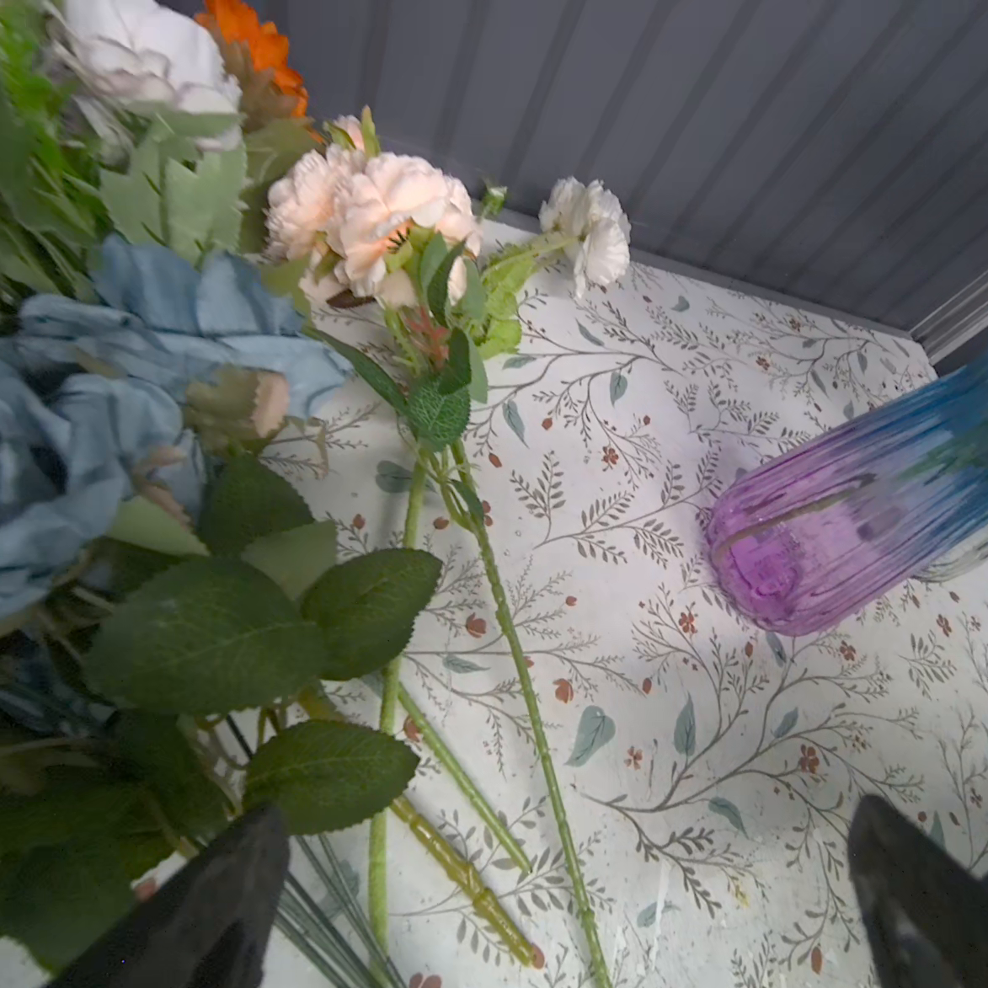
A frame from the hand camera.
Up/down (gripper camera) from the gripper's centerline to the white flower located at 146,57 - Up.
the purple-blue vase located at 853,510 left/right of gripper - Right.
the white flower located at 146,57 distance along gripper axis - 16.2 centimetres.
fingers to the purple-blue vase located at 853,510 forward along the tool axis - 20.1 centimetres.
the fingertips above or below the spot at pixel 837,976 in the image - Above.
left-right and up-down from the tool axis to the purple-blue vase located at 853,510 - Right: 15.4 centimetres, down: 4.8 centimetres.
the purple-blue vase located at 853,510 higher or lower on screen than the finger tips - Higher.
